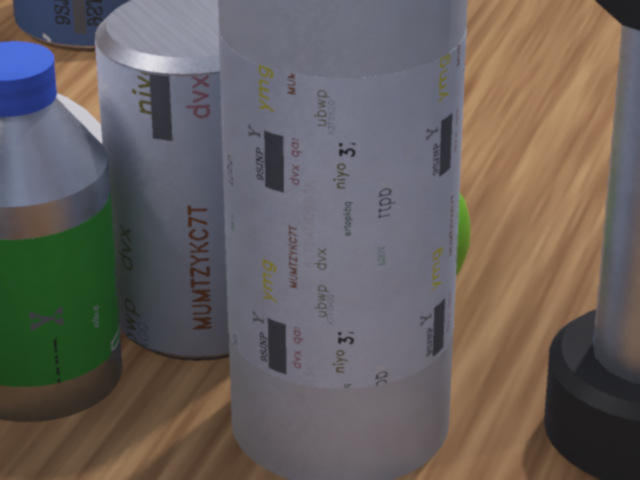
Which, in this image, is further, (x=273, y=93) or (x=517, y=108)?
(x=517, y=108)

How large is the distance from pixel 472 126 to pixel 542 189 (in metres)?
0.06

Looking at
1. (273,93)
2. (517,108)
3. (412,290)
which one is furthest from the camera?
(517,108)

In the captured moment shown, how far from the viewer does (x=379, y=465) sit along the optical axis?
60.6cm

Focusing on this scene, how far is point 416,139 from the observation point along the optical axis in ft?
1.80

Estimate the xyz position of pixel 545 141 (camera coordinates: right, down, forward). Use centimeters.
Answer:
(10.1, -4.4, 81.9)

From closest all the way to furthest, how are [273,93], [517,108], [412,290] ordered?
[273,93] → [412,290] → [517,108]

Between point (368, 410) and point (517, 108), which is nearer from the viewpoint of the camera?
point (368, 410)

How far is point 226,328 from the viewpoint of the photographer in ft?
2.17

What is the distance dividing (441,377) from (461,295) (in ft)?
0.34

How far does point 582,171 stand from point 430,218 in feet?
0.79

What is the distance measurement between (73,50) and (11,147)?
31.2 cm

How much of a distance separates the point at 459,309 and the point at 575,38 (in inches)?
10.20

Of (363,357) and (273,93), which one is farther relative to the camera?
(363,357)

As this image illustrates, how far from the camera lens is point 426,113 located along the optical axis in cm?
54.7

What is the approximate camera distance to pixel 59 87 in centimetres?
86.7

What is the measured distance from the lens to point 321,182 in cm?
54.9

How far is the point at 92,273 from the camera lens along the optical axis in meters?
0.62

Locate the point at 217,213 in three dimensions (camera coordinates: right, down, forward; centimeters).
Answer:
(-3.6, -0.9, 63.6)

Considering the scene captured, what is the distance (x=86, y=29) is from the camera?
0.89 meters

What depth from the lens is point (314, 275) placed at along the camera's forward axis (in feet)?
1.86

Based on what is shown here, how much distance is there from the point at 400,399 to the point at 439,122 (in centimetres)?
9.8

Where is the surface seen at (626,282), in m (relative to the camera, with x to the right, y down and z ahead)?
(0.098, 0.014, 0.583)
